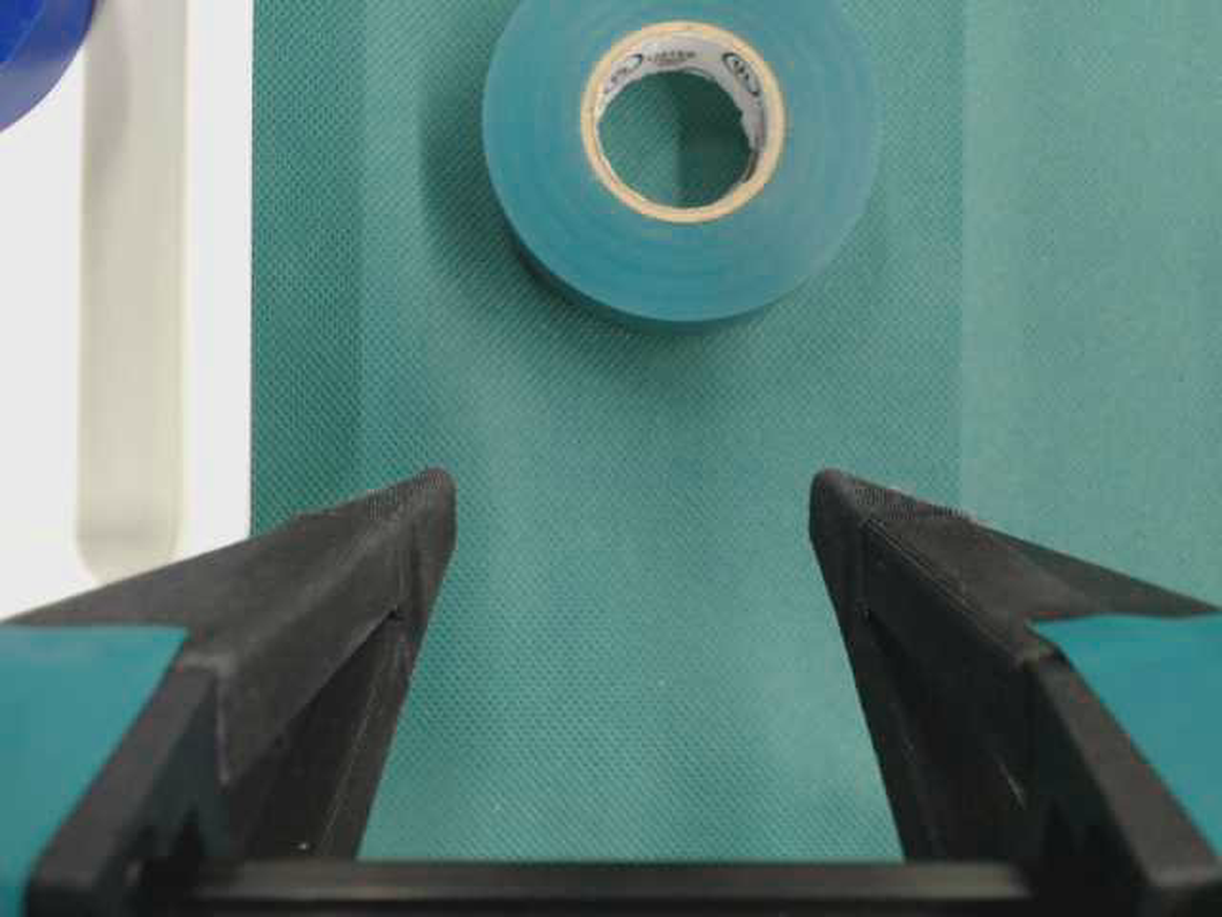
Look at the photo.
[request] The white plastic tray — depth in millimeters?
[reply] 229 millimetres from the camera.
